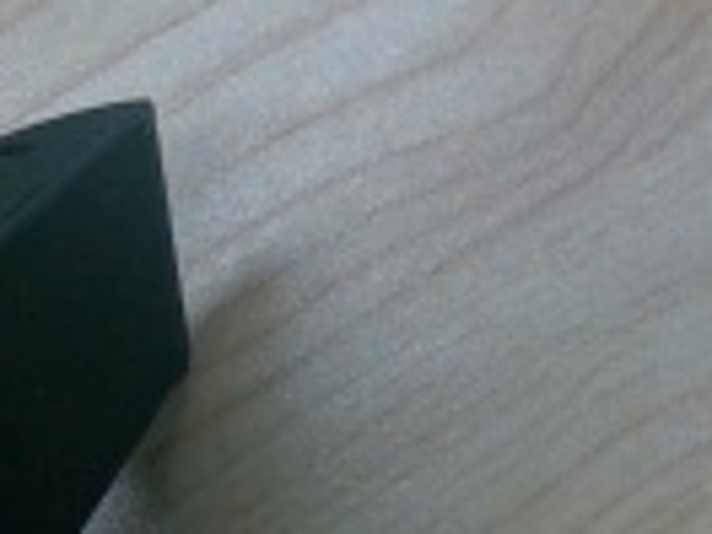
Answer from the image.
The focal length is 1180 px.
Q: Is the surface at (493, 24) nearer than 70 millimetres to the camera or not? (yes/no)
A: No
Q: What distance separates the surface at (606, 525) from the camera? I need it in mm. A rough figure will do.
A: The surface at (606, 525) sits 120 millimetres from the camera.
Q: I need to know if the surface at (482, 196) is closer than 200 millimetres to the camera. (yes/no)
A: Yes
